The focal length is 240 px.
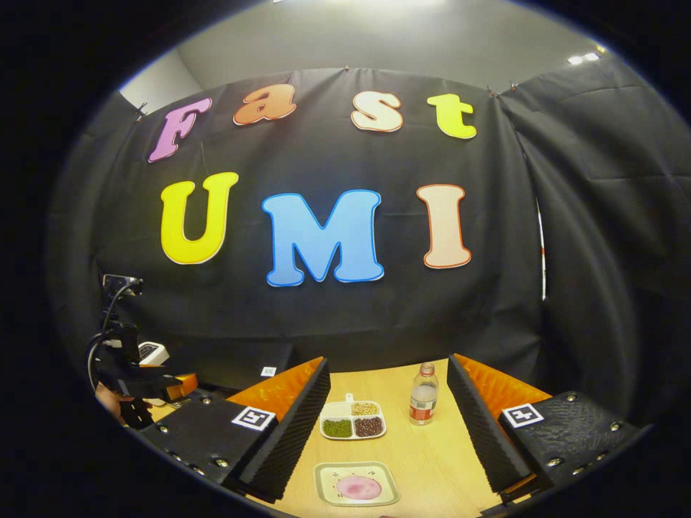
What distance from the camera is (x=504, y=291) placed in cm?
68.0

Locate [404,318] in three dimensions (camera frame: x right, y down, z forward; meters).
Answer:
(0.183, 0.216, 0.695)

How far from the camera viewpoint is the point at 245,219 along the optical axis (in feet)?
2.136

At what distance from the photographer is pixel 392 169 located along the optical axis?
26.18 inches

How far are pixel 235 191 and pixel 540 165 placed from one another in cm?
109.3

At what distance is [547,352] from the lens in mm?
580

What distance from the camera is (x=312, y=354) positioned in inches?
27.16

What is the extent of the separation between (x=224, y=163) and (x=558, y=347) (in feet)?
4.649

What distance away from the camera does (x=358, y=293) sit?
68.6 centimetres

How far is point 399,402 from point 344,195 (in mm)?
691

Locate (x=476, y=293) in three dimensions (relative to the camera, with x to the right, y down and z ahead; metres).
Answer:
(0.450, 0.136, 0.701)

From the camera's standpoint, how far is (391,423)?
1.372ft

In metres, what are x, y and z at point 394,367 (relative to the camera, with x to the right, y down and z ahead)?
(0.157, 0.425, 0.703)

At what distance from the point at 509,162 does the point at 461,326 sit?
74.7cm

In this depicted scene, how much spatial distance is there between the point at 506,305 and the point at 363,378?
59.0cm

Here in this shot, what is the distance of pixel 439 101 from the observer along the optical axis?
65.9 centimetres

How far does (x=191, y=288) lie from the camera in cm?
64.4

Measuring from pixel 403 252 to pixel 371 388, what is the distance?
1.589 ft
